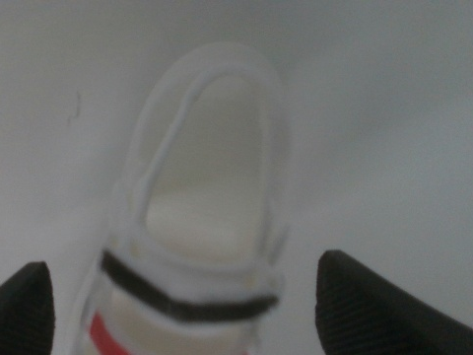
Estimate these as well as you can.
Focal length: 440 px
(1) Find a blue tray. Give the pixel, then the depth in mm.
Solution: I don't see the blue tray anywhere in the frame.
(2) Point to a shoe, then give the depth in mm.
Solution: x=200, y=217, 144 mm
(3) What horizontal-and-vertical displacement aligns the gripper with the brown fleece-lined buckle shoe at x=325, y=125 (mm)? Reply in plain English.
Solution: I don't see the brown fleece-lined buckle shoe anywhere in the frame.
